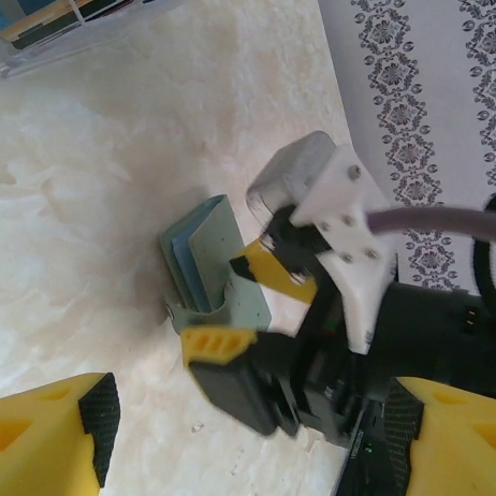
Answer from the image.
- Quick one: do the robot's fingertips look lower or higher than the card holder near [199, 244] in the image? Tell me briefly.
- In the image, the robot's fingertips appear lower than the card holder near [199, 244].
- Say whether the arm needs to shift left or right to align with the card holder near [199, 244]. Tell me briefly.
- My answer: left.
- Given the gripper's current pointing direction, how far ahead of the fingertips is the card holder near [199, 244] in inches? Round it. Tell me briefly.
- 7 inches more.
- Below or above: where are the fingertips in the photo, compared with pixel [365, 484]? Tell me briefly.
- The fingertips appear above pixel [365, 484] in the photo.
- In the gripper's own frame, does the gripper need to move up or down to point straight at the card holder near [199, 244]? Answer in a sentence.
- The gripper should go down.
